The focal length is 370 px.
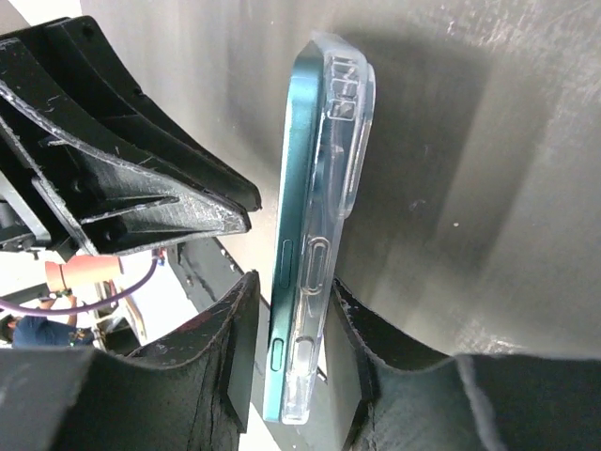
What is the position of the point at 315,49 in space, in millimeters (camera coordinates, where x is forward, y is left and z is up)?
(105, -4, 52)

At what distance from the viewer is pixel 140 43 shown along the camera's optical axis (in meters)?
0.33

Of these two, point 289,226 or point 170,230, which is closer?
point 289,226

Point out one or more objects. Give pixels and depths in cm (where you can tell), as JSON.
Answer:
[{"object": "teal phone", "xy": [299, 225], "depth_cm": 11.0}, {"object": "clear case", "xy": [340, 170]}]

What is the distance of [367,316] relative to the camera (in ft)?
0.32

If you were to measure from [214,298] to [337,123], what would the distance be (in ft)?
0.87

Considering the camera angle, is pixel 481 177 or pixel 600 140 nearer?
pixel 600 140

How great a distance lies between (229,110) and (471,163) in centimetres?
16.0

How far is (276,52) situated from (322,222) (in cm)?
10.6

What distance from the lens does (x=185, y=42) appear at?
10.00 inches

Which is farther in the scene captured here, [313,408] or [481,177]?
[313,408]

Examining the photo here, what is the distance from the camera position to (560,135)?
0.09 m

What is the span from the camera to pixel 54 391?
32mm

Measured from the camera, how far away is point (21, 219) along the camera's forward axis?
17.8 cm

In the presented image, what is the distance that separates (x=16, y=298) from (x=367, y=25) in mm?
1472

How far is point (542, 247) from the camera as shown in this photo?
0.10 metres

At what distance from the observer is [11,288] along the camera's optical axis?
117.1 centimetres

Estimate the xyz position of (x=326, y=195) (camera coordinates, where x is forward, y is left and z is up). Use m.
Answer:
(0.105, -0.007, 0.009)
